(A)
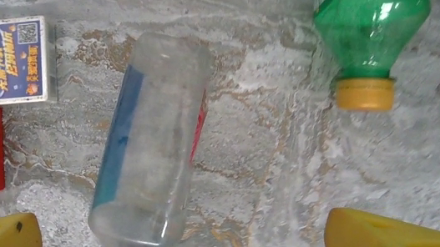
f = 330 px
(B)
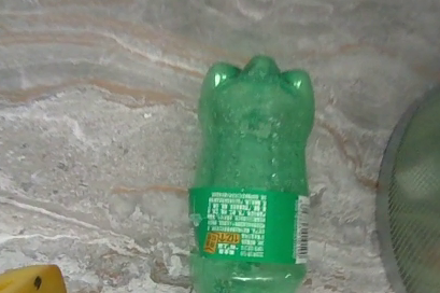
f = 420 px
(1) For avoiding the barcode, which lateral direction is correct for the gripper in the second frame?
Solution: left
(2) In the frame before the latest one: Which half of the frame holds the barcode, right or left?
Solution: left
